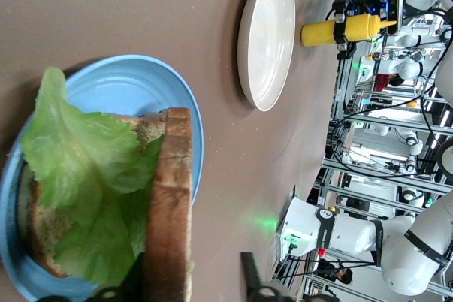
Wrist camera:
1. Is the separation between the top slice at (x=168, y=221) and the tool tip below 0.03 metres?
no
